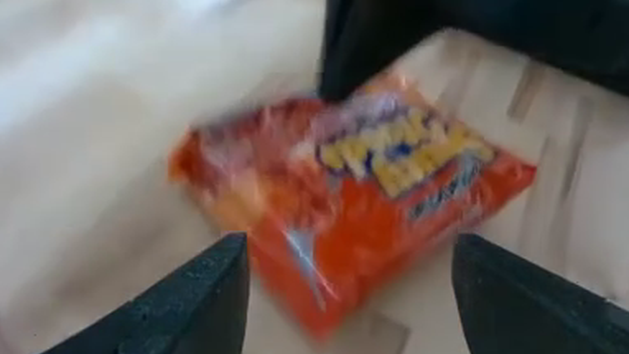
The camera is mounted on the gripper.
Operator: Which one is farther, camera-wise: the surface at column 76, row 0 or the surface at column 412, row 7?
Options: the surface at column 412, row 7 | the surface at column 76, row 0
Robot: the surface at column 76, row 0
Operator: The surface at column 557, row 348: more than 30 mm from the lens or not?
Options: Yes | No
Robot: Yes
Operator: In terms of depth, which comes first from the camera: the surface at column 160, row 231 or the surface at column 575, row 12?
Options: the surface at column 575, row 12 | the surface at column 160, row 231
Robot: the surface at column 575, row 12
Operator: Any idea how far the surface at column 379, row 10 is from the surface at column 160, row 231?
Options: 134 mm | 222 mm | 49 mm | 81 mm
Robot: 134 mm
Operator: Judging by depth only, is the surface at column 183, row 173 nearer to the viewer than the surface at column 379, row 10?
Options: No | Yes
Robot: No
Operator: Find the real distance, not the image one, between the surface at column 183, row 173 and the surface at column 76, row 0.
Options: 199 mm | 376 mm
Robot: 199 mm
Operator: what's the real distance the surface at column 412, row 7 to the surface at column 557, row 348
Options: 387 mm | 106 mm | 251 mm | 163 mm
Robot: 163 mm
